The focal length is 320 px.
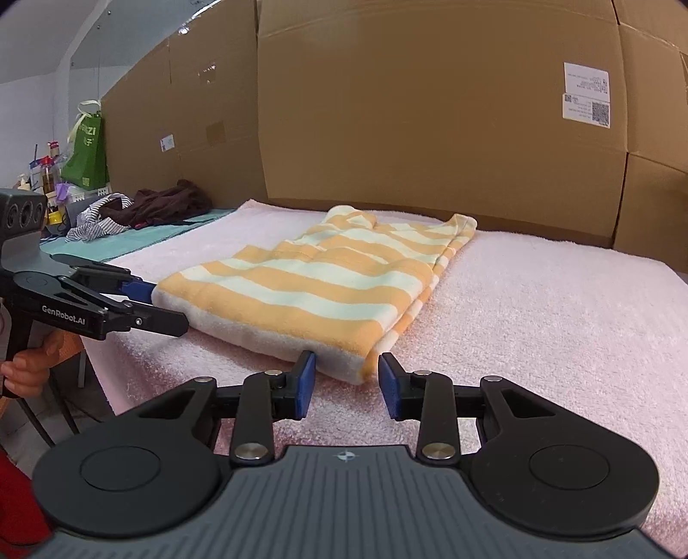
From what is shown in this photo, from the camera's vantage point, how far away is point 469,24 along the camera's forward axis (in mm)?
331

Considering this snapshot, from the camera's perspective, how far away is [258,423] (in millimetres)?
65

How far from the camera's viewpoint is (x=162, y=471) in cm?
4.5

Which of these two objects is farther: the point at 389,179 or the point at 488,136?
the point at 389,179

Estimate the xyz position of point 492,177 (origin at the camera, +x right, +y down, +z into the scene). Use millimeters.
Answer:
(217, -149, 427)

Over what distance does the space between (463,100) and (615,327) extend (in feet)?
1.198

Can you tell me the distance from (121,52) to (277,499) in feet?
7.924

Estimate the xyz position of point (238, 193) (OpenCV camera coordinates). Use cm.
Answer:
(-26.0, -20.1, 71.8)

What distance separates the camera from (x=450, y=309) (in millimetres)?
242

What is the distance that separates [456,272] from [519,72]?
31.3 centimetres

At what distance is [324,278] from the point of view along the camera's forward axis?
0.702 ft

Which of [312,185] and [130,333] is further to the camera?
[312,185]

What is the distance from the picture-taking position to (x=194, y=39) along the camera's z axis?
57.8 cm

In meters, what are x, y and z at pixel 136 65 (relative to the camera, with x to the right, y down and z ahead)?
(-0.694, -0.701, 0.705)

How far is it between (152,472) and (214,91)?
800 mm

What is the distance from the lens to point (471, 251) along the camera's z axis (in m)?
0.366

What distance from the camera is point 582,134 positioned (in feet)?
1.067

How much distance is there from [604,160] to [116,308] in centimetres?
57.7

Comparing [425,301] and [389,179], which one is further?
[389,179]

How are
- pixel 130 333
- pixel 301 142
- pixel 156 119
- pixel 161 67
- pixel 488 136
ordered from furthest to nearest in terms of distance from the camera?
pixel 156 119
pixel 161 67
pixel 301 142
pixel 488 136
pixel 130 333

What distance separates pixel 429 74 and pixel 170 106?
70.8 centimetres

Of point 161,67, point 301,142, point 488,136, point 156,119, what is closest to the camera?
point 488,136

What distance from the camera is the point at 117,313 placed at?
7.16 inches
